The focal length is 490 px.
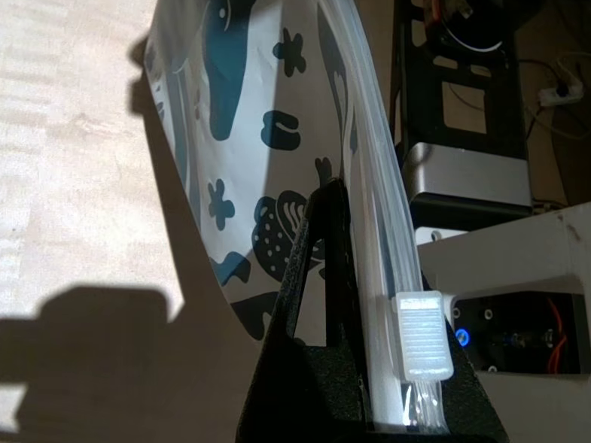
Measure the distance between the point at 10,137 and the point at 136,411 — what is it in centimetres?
13.0

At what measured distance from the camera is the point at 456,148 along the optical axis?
1.590ft

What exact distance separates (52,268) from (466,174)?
0.386 m

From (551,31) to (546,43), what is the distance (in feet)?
0.200

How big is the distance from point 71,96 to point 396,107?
1.151 feet

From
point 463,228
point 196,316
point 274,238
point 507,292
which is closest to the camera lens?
point 274,238

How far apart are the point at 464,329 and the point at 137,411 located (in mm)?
345

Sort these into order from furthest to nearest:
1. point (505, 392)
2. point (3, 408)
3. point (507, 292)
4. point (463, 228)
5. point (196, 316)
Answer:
1. point (463, 228)
2. point (507, 292)
3. point (505, 392)
4. point (196, 316)
5. point (3, 408)

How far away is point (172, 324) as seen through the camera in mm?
221

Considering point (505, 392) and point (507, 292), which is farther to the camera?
point (507, 292)

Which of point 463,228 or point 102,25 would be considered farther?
point 463,228

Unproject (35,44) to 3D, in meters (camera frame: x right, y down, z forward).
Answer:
(-0.121, -0.082, 0.225)

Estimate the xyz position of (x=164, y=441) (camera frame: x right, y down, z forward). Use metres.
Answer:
(-0.056, 0.094, 0.209)

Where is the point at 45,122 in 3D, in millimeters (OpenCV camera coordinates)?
(-113, -45, 219)

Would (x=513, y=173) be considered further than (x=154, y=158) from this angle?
Yes

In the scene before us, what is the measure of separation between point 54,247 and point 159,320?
54 millimetres

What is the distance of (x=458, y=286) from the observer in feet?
1.269

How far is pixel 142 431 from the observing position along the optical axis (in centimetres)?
20.6

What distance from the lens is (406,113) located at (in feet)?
1.581

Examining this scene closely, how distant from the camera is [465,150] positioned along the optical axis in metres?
0.484

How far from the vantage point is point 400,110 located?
0.491 m

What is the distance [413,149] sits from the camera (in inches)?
18.55

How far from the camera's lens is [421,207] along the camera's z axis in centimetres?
46.8
